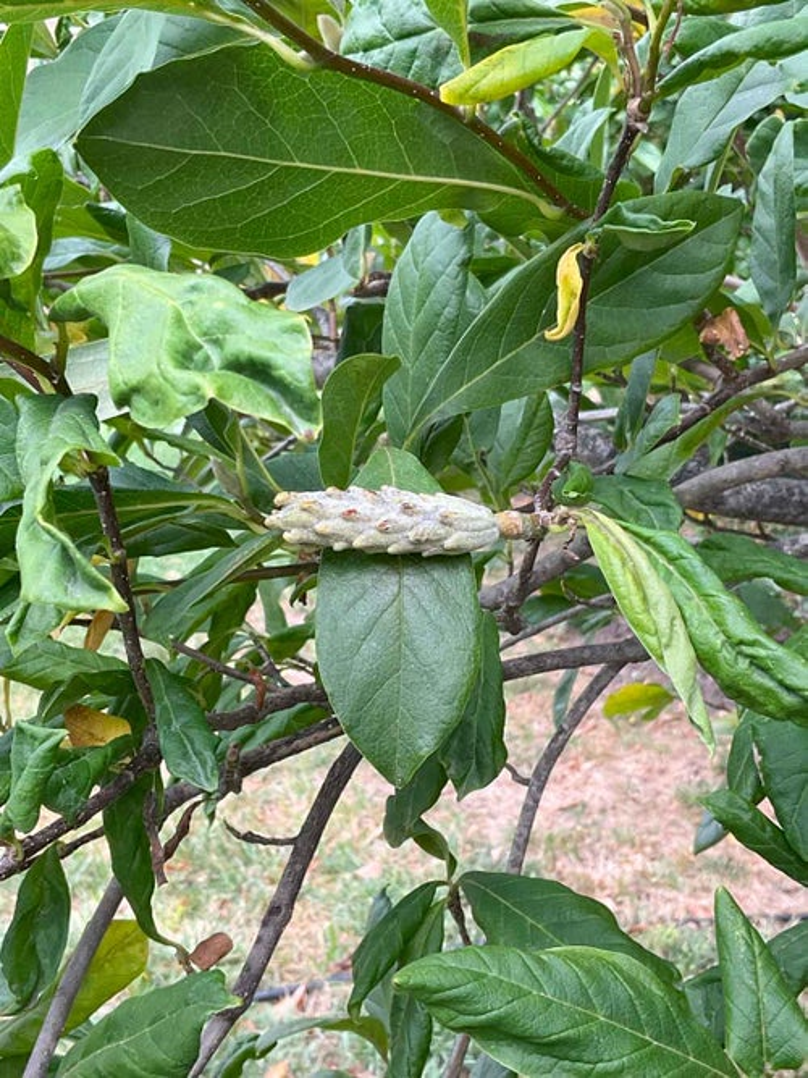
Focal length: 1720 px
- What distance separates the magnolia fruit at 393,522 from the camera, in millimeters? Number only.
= 477
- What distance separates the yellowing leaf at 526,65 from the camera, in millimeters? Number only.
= 453
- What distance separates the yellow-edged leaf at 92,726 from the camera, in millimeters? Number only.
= 603
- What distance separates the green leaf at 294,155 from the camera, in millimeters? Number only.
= 498
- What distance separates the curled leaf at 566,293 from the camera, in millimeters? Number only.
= 486
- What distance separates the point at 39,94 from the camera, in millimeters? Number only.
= 590
